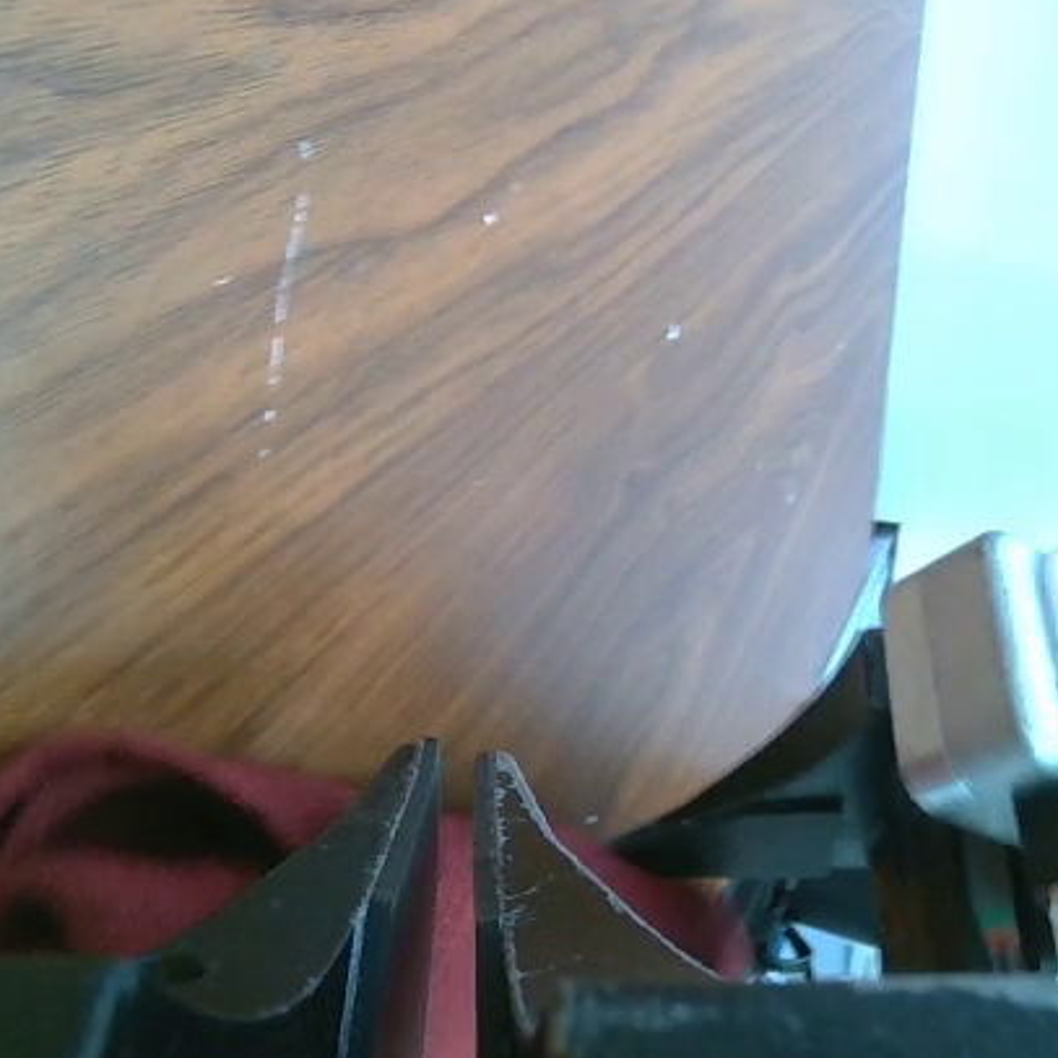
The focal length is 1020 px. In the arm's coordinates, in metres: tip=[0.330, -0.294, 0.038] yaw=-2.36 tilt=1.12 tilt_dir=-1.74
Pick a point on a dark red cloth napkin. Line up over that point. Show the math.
Dark red cloth napkin: pixel (105, 843)
Spot straight below the gripper: (290, 725)
Gap right in the picture ≈ -0.037 m
Gap up in the picture ≈ -0.002 m
Picture right, in the arm's axes = (cos(yaw), sin(yaw)) = (cos(-2.36), sin(-2.36)) = (-0.710, -0.704)
Picture up, in the arm's axes = (-sin(yaw), cos(yaw)) = (0.704, -0.710)
Move = gap right · picture right + gap up · picture up = -0.037 · (-0.710, -0.704) + (-0.002) · (0.704, -0.710) = (0.025, 0.027) m
Goal = tip + move = (0.330, -0.294) + (0.025, 0.027) = (0.355, -0.267) m
Distance to move = √(0.025² + 0.027²) = 0.037 m
Lined up before moving (within 0.02 m)? 0.037 ≥ 0.02, so no
